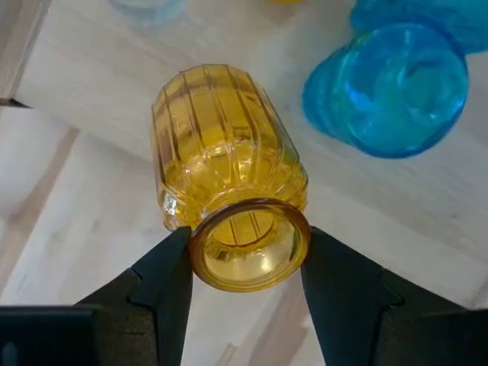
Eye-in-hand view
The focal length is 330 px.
the held vase at x=224, y=132 measured width	2 inches
farther object (the teal vase at x=389, y=90 | the held vase at x=224, y=132)	The teal vase
